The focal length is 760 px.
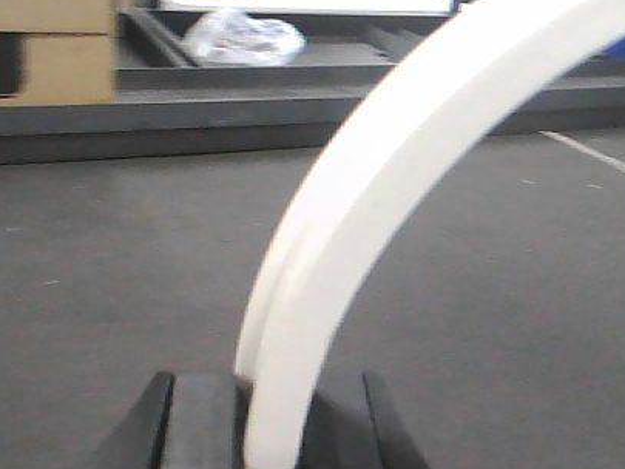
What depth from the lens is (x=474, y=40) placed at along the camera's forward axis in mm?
94

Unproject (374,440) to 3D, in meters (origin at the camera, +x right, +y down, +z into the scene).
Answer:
(0.007, 0.025, 0.096)

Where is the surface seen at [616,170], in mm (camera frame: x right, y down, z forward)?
(445, -95, 1166)

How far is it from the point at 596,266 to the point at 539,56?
0.85 meters

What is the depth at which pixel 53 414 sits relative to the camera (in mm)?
561

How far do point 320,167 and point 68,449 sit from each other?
488mm

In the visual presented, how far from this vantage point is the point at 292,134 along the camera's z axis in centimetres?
103.8

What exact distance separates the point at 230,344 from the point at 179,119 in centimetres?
39.2

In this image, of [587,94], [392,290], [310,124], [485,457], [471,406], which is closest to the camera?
[485,457]

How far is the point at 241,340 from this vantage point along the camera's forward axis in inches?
4.51

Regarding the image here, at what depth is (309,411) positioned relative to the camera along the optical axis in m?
0.10

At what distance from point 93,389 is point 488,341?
36.2 centimetres

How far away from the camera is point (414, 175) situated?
0.306 ft

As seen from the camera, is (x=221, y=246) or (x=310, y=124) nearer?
(x=221, y=246)

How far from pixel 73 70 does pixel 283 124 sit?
279mm

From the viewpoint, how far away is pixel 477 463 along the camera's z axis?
0.58 meters

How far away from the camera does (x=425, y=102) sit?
9.3 cm

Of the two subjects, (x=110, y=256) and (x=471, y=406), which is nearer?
(x=471, y=406)

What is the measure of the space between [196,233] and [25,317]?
0.23 meters

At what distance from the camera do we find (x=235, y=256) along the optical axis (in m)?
0.80

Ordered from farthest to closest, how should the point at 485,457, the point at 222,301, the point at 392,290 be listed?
the point at 392,290, the point at 222,301, the point at 485,457

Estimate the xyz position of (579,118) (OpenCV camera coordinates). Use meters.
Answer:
(0.444, -0.196, 1.313)

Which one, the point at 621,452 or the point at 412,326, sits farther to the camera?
the point at 412,326
